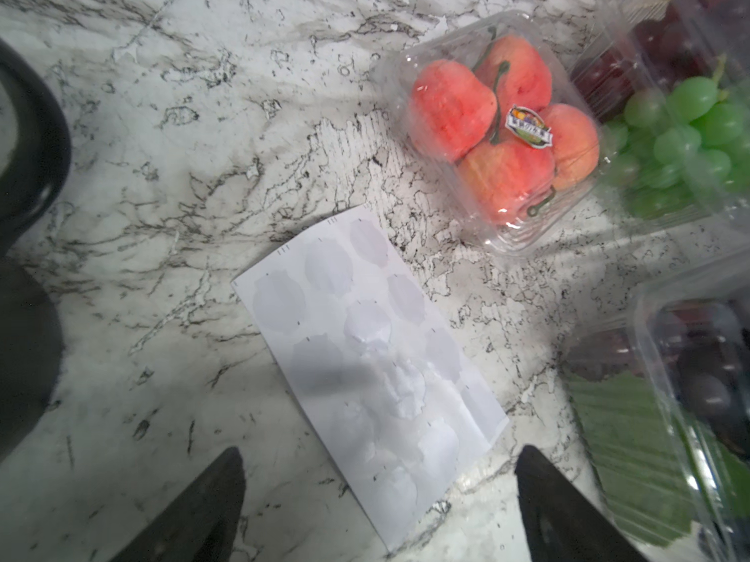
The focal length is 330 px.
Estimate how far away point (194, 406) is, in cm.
12.0
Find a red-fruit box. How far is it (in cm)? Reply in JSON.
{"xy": [484, 100], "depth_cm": 14.6}
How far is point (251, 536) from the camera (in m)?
0.117
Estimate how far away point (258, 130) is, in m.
0.151
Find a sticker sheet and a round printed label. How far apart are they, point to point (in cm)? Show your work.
Sticker sheet: pixel (404, 412), depth ≈ 14.2 cm
Round printed label: pixel (524, 121), depth ≈ 14.8 cm
Gap across the image ≈ 13.0 cm
Depth gap = 14.8 - 14.2 = 0.6 cm
Distance = √(gap across the image² + depth gap²) = √(13.0² + 0.6²) = 13.0 cm
